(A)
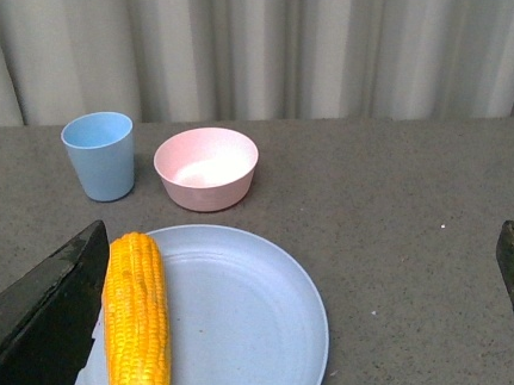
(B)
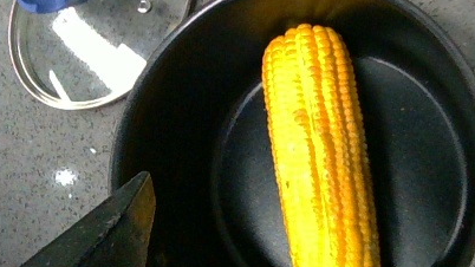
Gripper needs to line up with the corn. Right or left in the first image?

left

